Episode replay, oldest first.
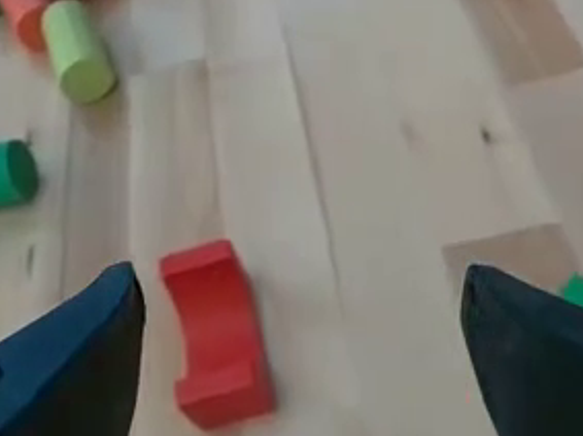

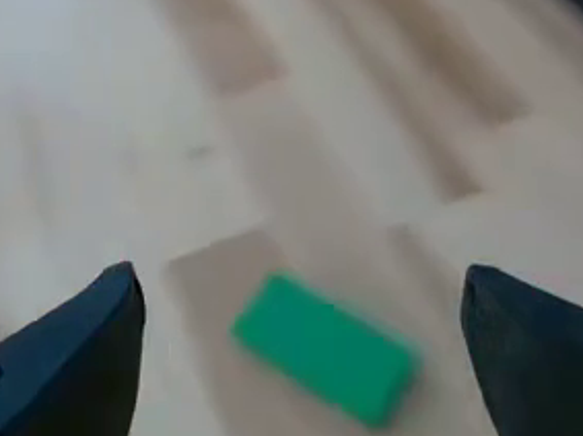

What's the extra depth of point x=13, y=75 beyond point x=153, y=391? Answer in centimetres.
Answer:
9.6 cm.
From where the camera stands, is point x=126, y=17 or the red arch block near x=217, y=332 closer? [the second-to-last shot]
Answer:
The red arch block near x=217, y=332.
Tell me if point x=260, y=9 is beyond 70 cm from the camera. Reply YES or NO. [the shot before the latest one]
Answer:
NO.
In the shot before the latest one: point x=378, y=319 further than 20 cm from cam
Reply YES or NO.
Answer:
YES.
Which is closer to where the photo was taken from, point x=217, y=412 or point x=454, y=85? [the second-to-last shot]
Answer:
Point x=217, y=412.
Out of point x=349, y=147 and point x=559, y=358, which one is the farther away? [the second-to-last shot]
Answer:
Point x=349, y=147.
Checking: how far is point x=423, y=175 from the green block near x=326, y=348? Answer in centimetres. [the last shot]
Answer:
9.3 cm.
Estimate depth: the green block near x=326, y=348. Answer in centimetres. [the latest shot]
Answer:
23.5 cm.
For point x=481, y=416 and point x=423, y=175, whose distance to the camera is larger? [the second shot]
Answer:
Point x=423, y=175.
